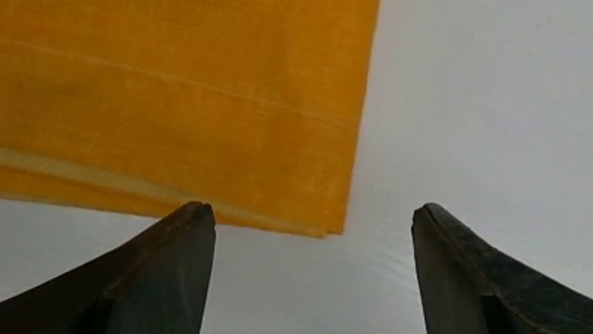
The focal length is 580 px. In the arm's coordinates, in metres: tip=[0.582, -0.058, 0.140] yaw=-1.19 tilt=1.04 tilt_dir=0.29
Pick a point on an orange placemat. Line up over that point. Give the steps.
Orange placemat: pixel (154, 9)
Spot straight below the gripper: (286, 221)
Error right in the image ~ -0.058 m
Error up in the image ~ 0.091 m
Image right, in the arm's axes = (cos(yaw), sin(yaw)) = (cos(-1.19), sin(-1.19)) = (0.372, -0.928)
Image up, in the arm's axes = (-sin(yaw), cos(yaw)) = (0.928, 0.372)
Move = error right * image right + error up * image up = -0.058 * (0.372, -0.928) + 0.091 * (0.928, 0.372) = (0.063, 0.088) m
New position = tip + move = (0.582, -0.058) + (0.063, 0.088) = (0.645, 0.030) m
Distance to move = sqrt(0.063**2 + 0.088**2) = 0.108 m
Lined up to begin with (within 0.02 m)? 0.108 >= 0.02, so no
